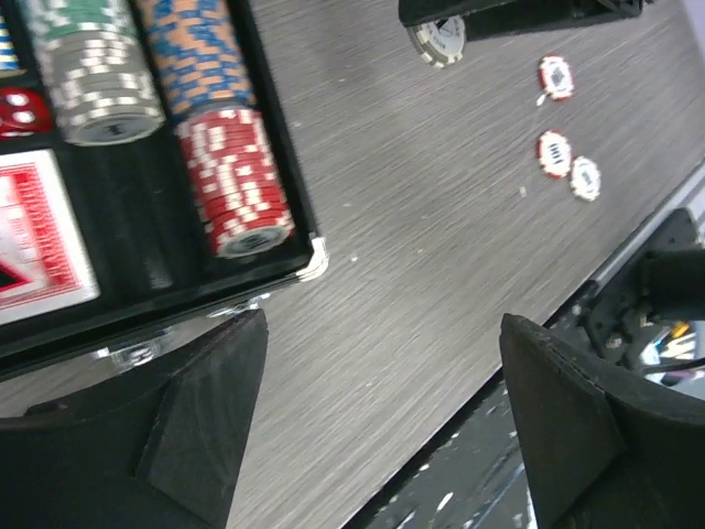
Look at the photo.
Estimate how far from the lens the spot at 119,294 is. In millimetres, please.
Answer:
Approximately 218 millimetres
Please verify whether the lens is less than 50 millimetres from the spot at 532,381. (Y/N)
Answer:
N
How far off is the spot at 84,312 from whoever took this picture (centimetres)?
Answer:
Approximately 20.9 centimetres
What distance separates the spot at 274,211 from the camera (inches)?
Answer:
Approximately 9.0 inches
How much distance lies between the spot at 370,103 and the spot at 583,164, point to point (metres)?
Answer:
Approximately 0.208 metres
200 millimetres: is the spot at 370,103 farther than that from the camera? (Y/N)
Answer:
Y
